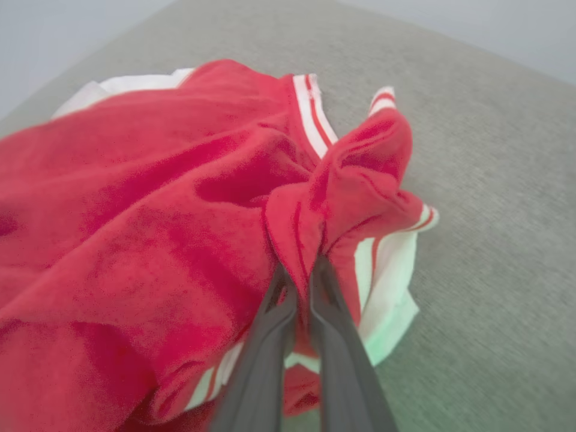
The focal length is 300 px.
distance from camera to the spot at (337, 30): 11.1 inches
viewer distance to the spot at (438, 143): 7.3 inches
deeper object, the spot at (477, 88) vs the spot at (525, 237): the spot at (477, 88)
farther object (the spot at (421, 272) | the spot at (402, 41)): the spot at (402, 41)
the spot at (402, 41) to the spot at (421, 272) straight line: 8.6 inches
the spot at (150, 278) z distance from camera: 4.3 inches
